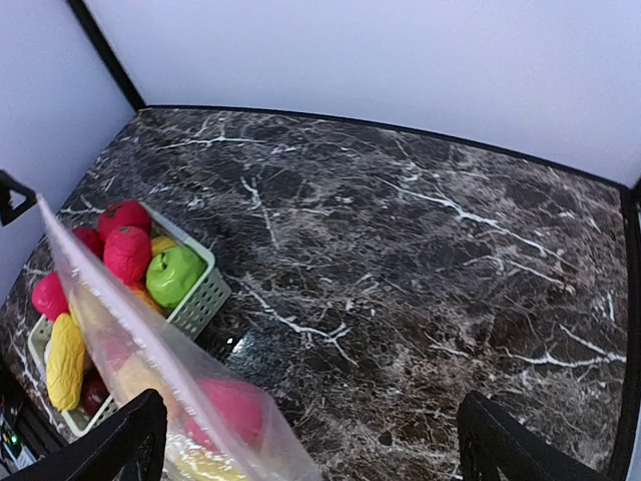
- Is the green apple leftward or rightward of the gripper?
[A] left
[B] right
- A
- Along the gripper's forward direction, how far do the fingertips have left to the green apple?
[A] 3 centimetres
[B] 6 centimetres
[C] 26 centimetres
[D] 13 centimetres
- C
